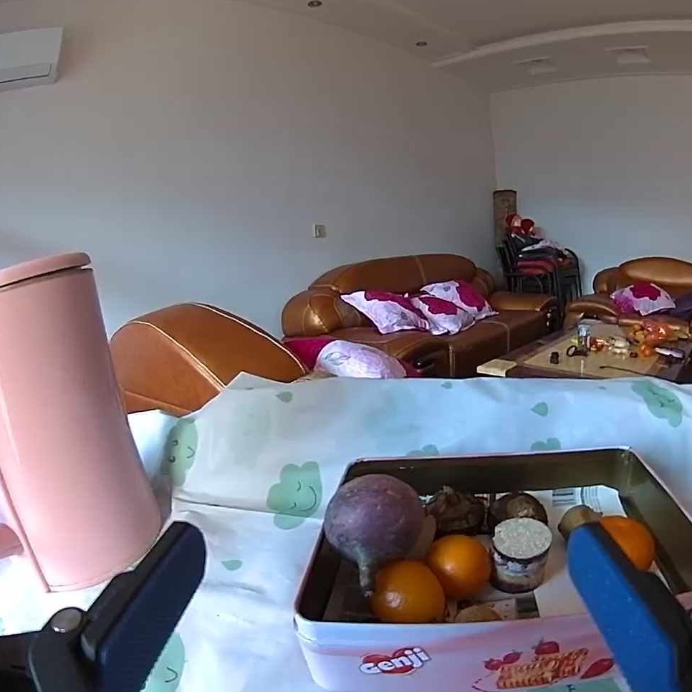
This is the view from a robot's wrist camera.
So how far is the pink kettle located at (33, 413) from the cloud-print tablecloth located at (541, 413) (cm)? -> 36.1 centimeters.
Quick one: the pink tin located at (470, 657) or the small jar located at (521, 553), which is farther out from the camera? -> The small jar.
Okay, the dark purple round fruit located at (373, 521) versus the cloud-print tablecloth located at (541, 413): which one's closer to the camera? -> The dark purple round fruit.
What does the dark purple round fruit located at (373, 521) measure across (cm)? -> 4.8 centimeters.
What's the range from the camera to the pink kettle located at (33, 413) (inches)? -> 8.1 inches.
